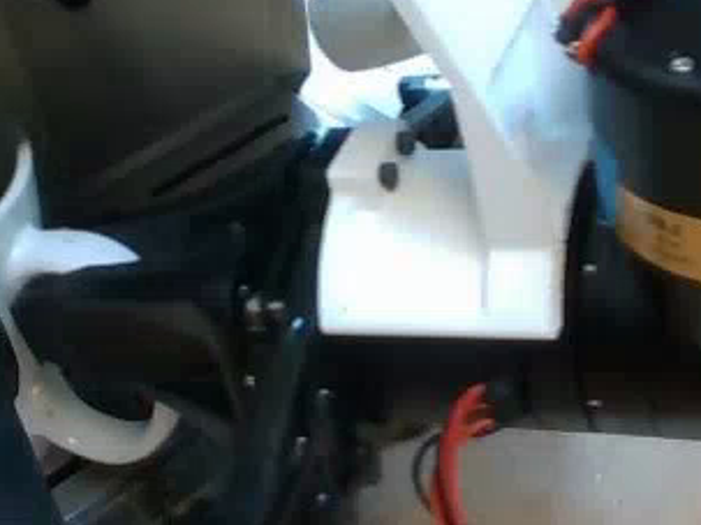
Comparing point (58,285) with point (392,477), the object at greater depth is point (392,477).
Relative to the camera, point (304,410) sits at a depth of 28.0 cm.
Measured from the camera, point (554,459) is 48.2 cm away.
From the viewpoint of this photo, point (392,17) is 25.8 cm away.
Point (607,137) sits 24.3 cm from the camera.
